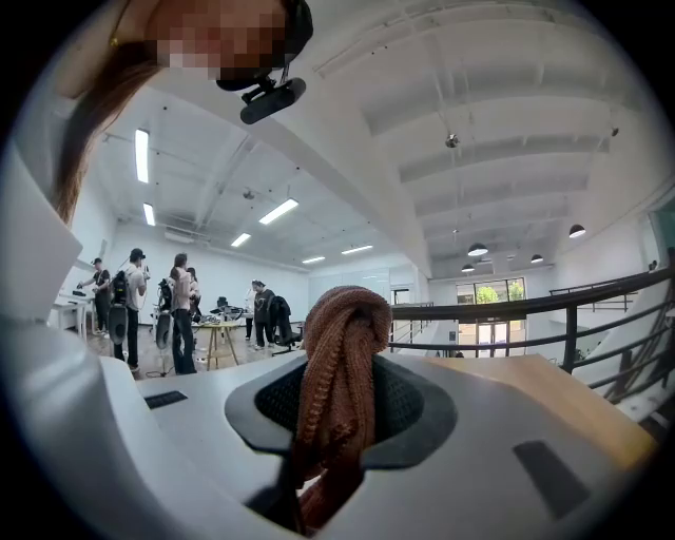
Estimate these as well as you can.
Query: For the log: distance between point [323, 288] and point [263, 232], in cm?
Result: 337.1 cm.
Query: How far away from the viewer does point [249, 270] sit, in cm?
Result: 613.0 cm.
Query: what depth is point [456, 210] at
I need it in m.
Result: 3.710 m.
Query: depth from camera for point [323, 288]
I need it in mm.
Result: 6934 mm.
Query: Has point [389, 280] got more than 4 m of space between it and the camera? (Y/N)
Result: Y.
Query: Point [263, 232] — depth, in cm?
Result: 552.9 cm.
